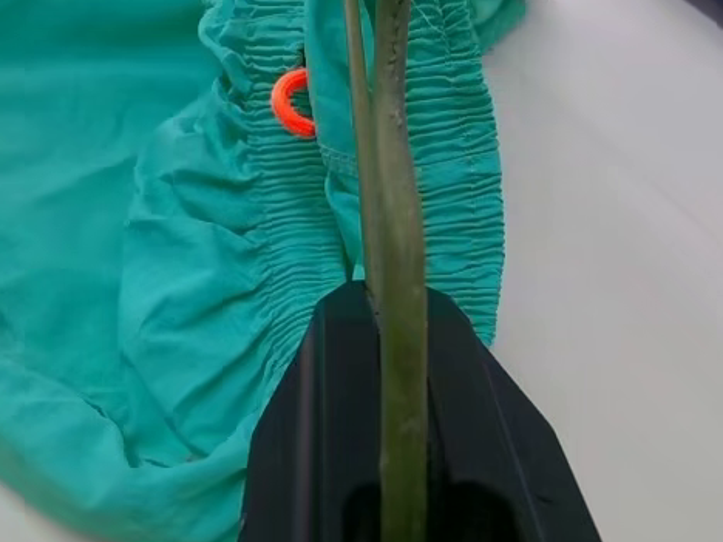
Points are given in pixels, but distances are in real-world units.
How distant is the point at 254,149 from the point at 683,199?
0.27 metres

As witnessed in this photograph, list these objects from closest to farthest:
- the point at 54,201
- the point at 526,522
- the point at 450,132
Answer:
1. the point at 526,522
2. the point at 450,132
3. the point at 54,201

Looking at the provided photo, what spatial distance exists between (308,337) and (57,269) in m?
0.14

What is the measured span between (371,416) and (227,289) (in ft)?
0.26

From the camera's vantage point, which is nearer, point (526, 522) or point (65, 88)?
point (526, 522)

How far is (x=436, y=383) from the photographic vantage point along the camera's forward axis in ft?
0.22

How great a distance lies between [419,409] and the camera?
2.52 inches

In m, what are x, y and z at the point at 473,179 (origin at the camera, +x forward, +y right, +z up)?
(0.121, 0.022, 0.018)

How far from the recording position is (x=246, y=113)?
142mm

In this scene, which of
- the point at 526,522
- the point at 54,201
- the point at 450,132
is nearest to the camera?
the point at 526,522

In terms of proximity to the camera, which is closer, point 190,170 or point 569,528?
point 569,528

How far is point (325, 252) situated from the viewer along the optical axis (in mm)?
135

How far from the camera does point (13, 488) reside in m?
0.15

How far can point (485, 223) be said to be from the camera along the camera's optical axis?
0.12 meters

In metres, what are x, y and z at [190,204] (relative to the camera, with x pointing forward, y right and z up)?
(0.145, -0.041, 0.016)

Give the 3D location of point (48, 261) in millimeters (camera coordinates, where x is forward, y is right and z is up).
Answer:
(187, -100, 3)

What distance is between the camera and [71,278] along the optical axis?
0.18 metres

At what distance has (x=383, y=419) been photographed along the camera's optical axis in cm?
6.3

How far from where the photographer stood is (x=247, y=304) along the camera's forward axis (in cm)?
13.4

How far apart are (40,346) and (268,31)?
0.11 meters

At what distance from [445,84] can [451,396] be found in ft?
0.24
